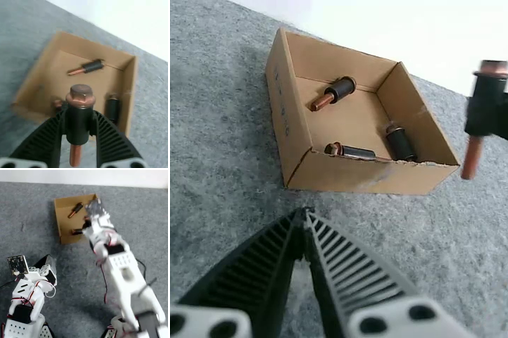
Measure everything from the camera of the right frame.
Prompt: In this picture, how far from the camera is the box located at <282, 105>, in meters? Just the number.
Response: 0.27

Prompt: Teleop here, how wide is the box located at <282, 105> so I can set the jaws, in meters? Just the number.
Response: 0.16

